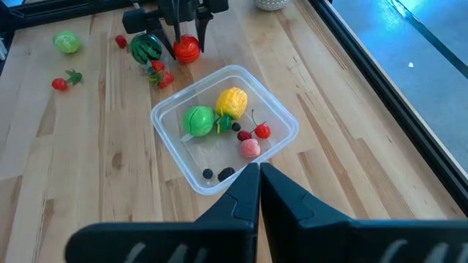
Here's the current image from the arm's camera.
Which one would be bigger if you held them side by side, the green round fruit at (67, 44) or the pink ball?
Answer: The green round fruit.
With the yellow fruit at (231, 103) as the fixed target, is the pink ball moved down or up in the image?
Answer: Up.
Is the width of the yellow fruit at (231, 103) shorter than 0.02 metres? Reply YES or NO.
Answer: NO.
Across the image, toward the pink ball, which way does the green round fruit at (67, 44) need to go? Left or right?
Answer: Right.
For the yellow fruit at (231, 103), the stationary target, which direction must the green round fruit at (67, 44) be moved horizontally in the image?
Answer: Right.
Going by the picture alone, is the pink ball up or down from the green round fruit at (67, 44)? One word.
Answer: Down.
